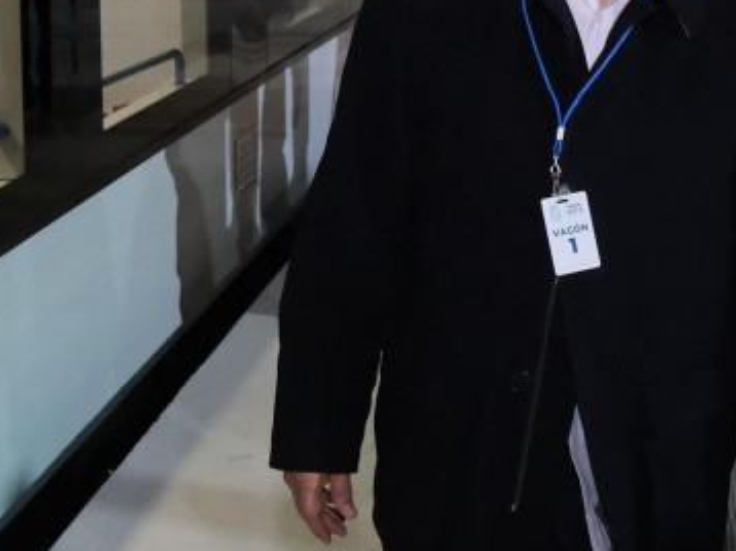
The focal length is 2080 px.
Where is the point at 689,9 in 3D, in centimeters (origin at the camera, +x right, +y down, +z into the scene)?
(37, -30, 236)

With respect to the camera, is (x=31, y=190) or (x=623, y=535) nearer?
(x=623, y=535)

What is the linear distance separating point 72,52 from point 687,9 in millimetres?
2311

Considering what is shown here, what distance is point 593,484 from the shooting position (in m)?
2.47

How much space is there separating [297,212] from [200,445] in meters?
2.69

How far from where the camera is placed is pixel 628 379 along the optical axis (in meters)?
2.38

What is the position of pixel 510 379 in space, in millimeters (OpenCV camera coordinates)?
(164, 119, 2386)

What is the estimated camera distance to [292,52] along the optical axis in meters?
7.45

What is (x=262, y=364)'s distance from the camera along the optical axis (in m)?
6.01

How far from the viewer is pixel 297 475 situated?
8.39ft

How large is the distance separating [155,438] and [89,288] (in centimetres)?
76

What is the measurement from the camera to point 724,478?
98.6 inches

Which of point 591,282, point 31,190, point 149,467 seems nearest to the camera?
point 591,282

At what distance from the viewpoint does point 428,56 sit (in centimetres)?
241

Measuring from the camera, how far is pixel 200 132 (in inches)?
228

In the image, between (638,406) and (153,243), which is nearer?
(638,406)

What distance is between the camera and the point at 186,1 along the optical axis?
18.7ft

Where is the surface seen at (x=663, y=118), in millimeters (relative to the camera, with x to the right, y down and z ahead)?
(337, -179, 2365)

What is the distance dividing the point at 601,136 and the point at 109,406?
2.67 m

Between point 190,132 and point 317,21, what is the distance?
8.32 feet

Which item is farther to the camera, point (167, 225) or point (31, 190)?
point (167, 225)

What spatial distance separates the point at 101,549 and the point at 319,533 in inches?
75.2

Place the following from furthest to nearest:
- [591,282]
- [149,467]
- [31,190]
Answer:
[149,467]
[31,190]
[591,282]
